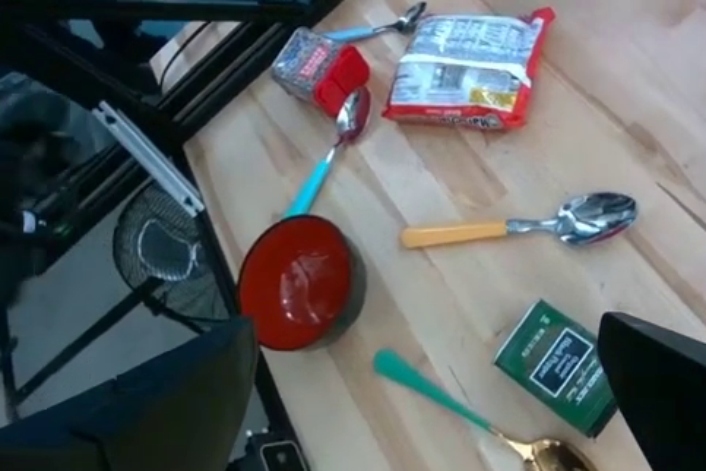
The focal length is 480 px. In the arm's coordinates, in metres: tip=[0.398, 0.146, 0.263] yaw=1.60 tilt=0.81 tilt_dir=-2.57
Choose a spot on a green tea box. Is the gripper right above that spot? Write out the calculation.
Green tea box: pixel (562, 363)
Where the gripper would land: (585, 387)
Error right in the picture ~ -0.013 m
Error up in the picture ~ 0.016 m
Picture right, in the arm's axes = (cos(yaw), sin(yaw)) = (cos(1.60), sin(1.60)) = (-0.029, 1.000)
Picture up, in the arm's axes = (-sin(yaw), cos(yaw)) = (-1.000, -0.029)
Move = error right * picture right + error up * picture up = -0.013 * (-0.029, 1.000) + 0.016 * (-1.000, -0.029) = (-0.016, -0.013) m
Goal = tip + move = (0.398, 0.146) + (-0.016, -0.013) = (0.382, 0.133) m
Distance to move = sqrt((-0.016)**2 + (-0.013)**2) = 0.021 m
Lined up (within 0.02 m)? 0.021 >= 0.02, so no
